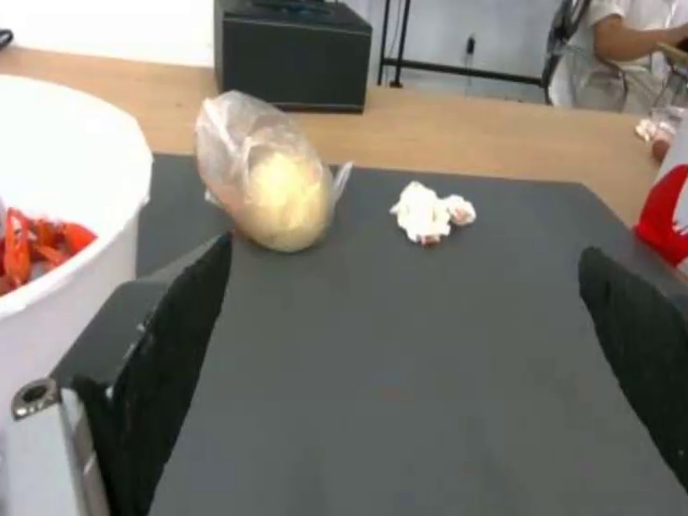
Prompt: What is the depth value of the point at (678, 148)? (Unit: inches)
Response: Its depth is about 17.4 in.

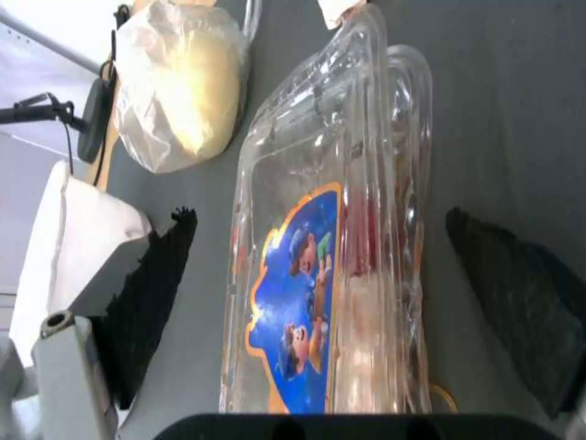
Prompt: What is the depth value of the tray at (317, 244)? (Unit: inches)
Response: Its depth is about 5.5 in.

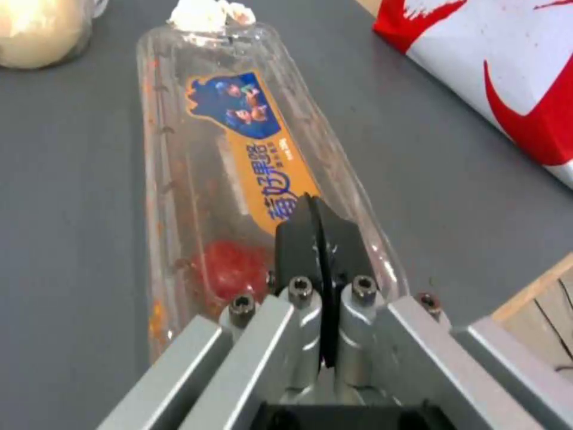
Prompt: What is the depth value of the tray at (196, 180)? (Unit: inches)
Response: Its depth is about 7.1 in.

